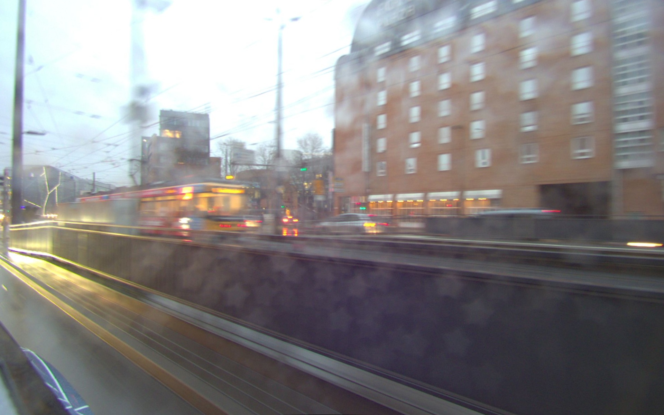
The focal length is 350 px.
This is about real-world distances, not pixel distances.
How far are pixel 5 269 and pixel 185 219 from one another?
917 centimetres

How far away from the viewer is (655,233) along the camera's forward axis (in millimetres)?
10594

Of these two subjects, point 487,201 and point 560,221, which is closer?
point 560,221

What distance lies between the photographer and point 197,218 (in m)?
17.3

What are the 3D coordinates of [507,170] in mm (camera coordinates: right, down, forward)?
(16518, -3147, 31462)

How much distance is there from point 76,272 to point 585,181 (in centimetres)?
3307

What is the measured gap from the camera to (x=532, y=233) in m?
13.8

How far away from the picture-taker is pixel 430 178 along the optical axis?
36664mm

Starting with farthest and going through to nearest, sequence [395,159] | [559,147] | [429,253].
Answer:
[395,159] > [559,147] > [429,253]

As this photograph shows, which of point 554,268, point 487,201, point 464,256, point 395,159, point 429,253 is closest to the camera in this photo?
point 554,268

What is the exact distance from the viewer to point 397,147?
3942 centimetres

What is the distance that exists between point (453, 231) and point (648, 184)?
838 inches

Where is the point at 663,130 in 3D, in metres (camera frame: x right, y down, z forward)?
(23.95, -5.24, 24.57)

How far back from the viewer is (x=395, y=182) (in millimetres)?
39416

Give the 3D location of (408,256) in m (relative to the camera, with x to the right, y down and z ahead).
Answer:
(2.80, 1.67, 11.87)

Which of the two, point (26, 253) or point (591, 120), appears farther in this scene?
point (591, 120)

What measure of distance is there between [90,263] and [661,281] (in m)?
11.9

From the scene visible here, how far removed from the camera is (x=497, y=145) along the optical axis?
3205 cm

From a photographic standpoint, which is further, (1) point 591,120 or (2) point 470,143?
(2) point 470,143

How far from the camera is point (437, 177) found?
36051 millimetres

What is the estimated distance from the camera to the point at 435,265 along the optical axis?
9731 mm

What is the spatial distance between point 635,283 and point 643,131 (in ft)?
81.0

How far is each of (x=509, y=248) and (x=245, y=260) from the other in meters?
8.00
